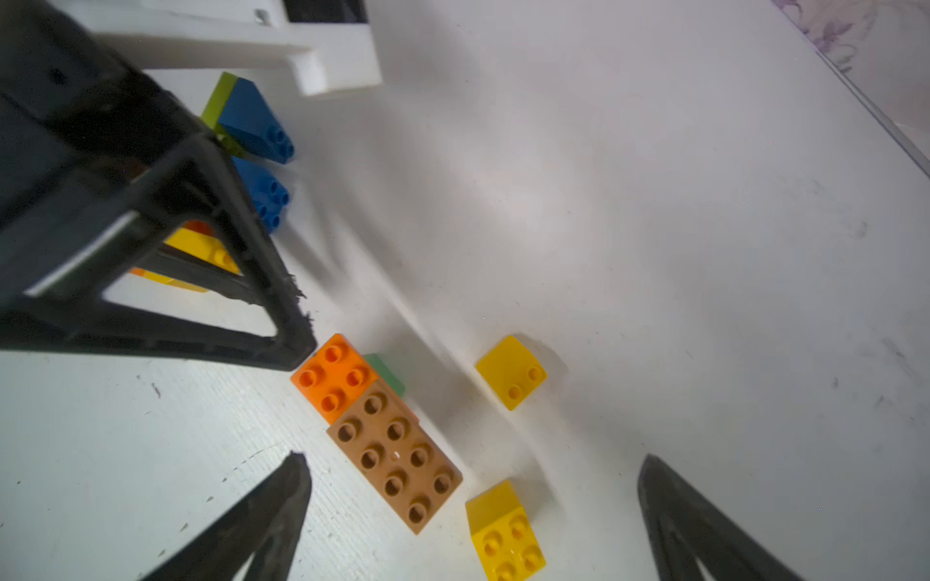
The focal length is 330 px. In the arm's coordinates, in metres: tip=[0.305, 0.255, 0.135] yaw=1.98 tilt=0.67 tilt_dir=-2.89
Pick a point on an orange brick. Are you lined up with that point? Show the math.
Orange brick: at (334, 375)
Where the gripper would land, going straight down: (444, 407)
Offset right in the picture ≈ -0.060 m
Offset up in the picture ≈ 0.023 m
Picture right, in the arm's axes = (cos(yaw), sin(yaw)) = (cos(1.98), sin(1.98)) = (-0.398, 0.917)
Picture up, in the arm's axes = (-sin(yaw), cos(yaw)) = (-0.917, -0.398)
Move = offset right × picture right + offset up × picture up = -0.060 × (-0.398, 0.917) + 0.023 × (-0.917, -0.398) = (0.003, -0.064) m
Target = tip + move = (0.305, 0.255) + (0.003, -0.064) = (0.308, 0.191) m
Length of the move = √(0.003² + (-0.064)²) = 0.064 m
Lined up (within 0.02 m)? 0.064 ≥ 0.02, so no
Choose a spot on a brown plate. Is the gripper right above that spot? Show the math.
Brown plate: at (394, 454)
Where the gripper would land, going straight down: (444, 407)
Offset right in the picture ≈ -0.027 m
Offset up in the picture ≈ -0.011 m
Picture right, in the arm's axes = (cos(yaw), sin(yaw)) = (cos(1.98), sin(1.98)) = (-0.398, 0.917)
Picture up, in the arm's axes = (-sin(yaw), cos(yaw)) = (-0.917, -0.398)
Move = offset right × picture right + offset up × picture up = -0.027 × (-0.398, 0.917) + (-0.011) × (-0.917, -0.398) = (0.021, -0.020) m
Target = tip + move = (0.305, 0.255) + (0.021, -0.020) = (0.326, 0.235) m
Length of the move = √(0.021² + (-0.020)²) = 0.029 m
Lined up (within 0.02 m)? 0.029 ≥ 0.02, so no
